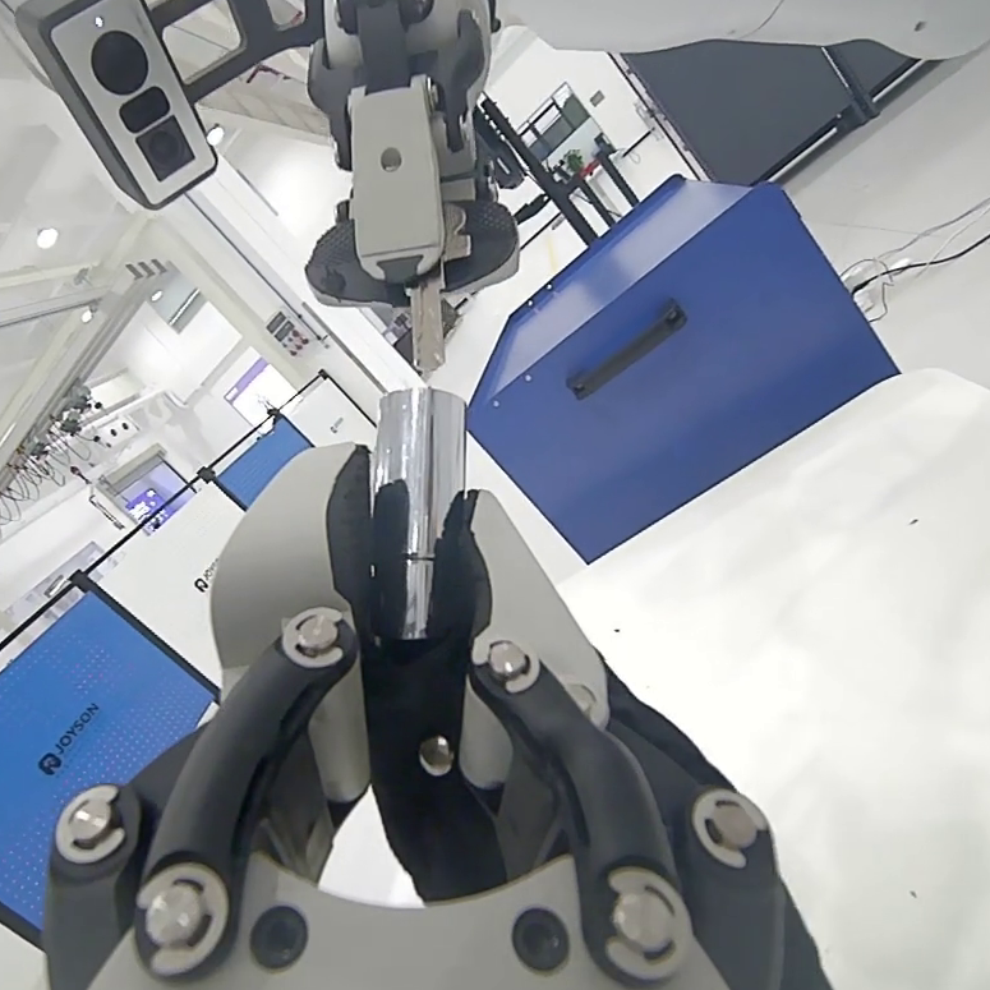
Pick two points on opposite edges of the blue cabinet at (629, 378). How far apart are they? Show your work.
Real size ≈ 39.7 cm
Edges: (502, 462), (822, 252)
Apparent size = √((822 - 502)² + (462 - 252)²) = 383 px
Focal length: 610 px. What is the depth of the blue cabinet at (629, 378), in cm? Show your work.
Depth = focal length · real size / apparent size = 610 · 39.7 / 383 = 63.2 cm
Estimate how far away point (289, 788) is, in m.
0.08
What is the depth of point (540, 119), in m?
5.01
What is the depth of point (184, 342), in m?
6.55
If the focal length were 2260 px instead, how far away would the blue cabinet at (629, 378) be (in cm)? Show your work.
Depth = focal length · real size / apparent size = 2260 · 39.7 / 383 = 234.3 cm
